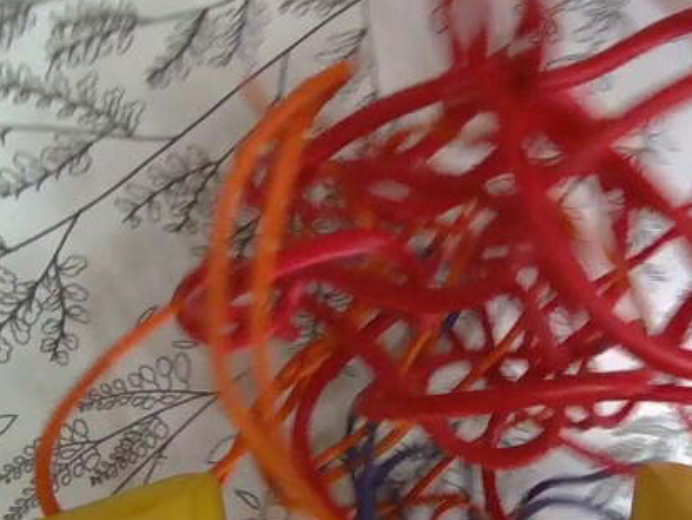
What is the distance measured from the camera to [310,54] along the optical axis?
0.420ft

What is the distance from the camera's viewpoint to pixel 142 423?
4.60 inches

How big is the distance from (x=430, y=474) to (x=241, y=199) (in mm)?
64

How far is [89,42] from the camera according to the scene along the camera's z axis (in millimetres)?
119

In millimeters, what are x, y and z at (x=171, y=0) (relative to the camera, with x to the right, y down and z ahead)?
(-32, -48, 123)

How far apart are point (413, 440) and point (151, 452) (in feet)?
0.158

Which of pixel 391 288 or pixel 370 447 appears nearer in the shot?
pixel 391 288

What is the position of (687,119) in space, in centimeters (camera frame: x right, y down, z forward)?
(8.2, -3.4, 14.7)

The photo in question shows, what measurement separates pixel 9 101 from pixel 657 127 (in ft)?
0.435

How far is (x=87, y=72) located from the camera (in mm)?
119

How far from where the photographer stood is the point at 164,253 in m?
0.120

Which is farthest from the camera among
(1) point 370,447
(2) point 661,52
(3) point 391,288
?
(2) point 661,52

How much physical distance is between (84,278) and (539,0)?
0.109 meters

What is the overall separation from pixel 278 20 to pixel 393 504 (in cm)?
9.6

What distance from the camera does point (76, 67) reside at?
4.67 inches

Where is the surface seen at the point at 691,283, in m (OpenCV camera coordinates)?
(0.080, 0.005, 0.144)

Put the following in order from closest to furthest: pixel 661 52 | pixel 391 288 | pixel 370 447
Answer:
pixel 391 288 → pixel 370 447 → pixel 661 52

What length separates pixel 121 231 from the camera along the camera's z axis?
0.118 meters

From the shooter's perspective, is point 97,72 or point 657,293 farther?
point 657,293

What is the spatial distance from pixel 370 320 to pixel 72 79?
0.067m

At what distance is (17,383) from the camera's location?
0.113 metres

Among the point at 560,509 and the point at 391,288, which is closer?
the point at 391,288

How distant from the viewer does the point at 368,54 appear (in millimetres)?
131
